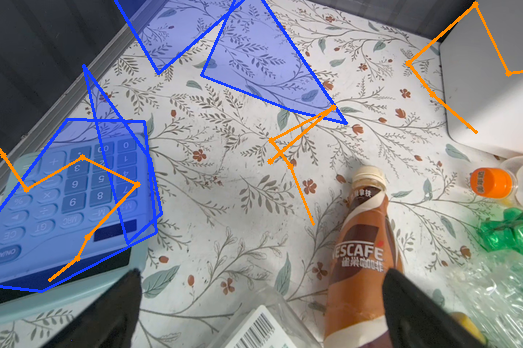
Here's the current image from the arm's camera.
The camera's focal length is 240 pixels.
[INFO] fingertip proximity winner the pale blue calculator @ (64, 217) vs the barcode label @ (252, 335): the barcode label
